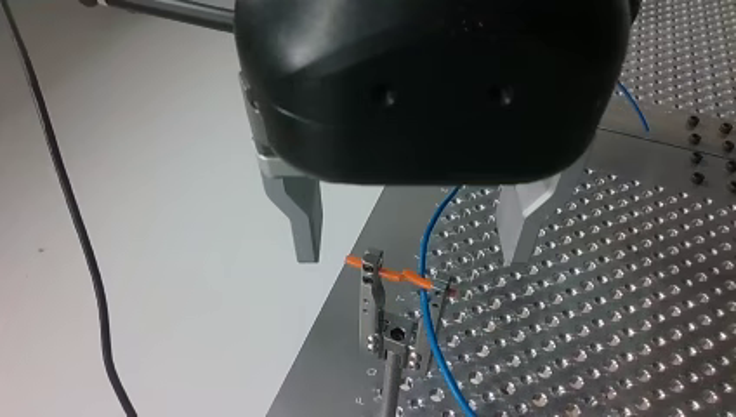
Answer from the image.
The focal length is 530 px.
Operator: Which is nearest the camera out of pixel (709,110) and pixel (693,317)?
Robot: pixel (693,317)
Operator: how much behind pixel (556,374) is pixel (592,176)
Report lengths in cm. Leave out the unit.
Robot: 13.0
Operator: If I'm looking through this camera, how far away is pixel (247,370) (cm)? Leave out the unit.
Robot: 34.3
Operator: Tell me the distance from the camera to pixel (653,91). Report lengths in cm. Leave out the unit.
Robot: 56.1
Operator: Tell me the distance from the camera to pixel (695,72). Report lengths in cm. Leave out the unit.
Robot: 59.0
Operator: Give an estimate of the distance between pixel (693,317) and pixel (695,72). Report lengths in cm. Leave out the unit.
Robot: 34.9
